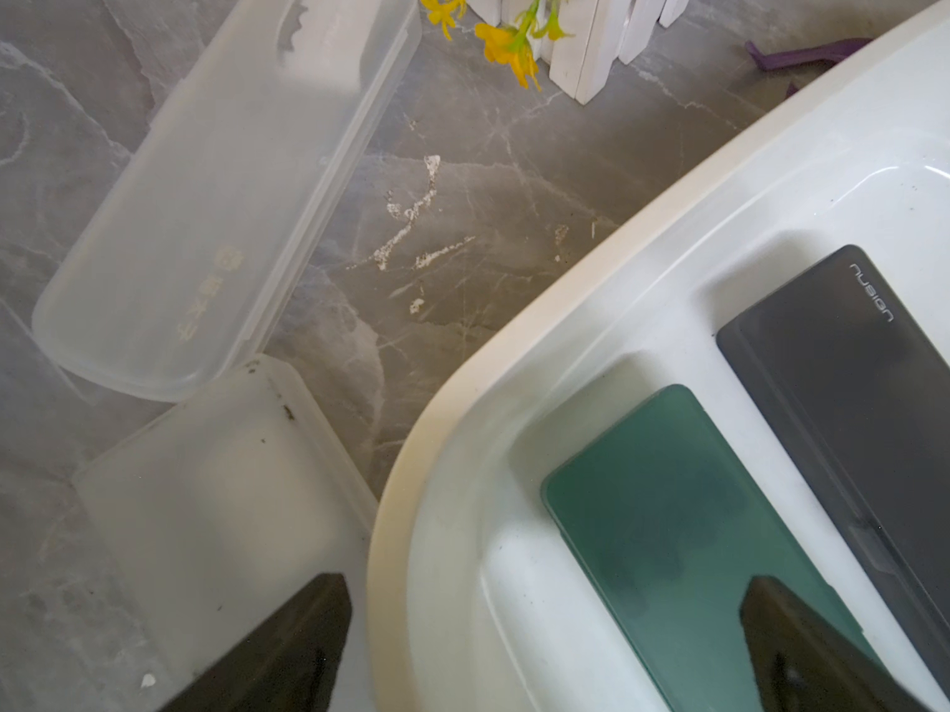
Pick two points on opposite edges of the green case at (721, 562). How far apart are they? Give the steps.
True size: about 7.0 cm
Opposite edges: (623, 632), (781, 520)
Apparent size = sqrt((781 - 623)^2 + (632 - 520)^2) = 194 px
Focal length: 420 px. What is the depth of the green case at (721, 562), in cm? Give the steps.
Depth = focal length * true size / apparent size = 420 * 7.0 / 194 = 15.2 cm
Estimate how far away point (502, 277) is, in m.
0.194
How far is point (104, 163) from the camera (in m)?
0.187
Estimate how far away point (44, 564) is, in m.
0.152
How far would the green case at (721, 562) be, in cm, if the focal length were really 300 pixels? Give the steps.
Depth = focal length * true size / apparent size = 300 * 7.0 / 194 = 10.8 cm
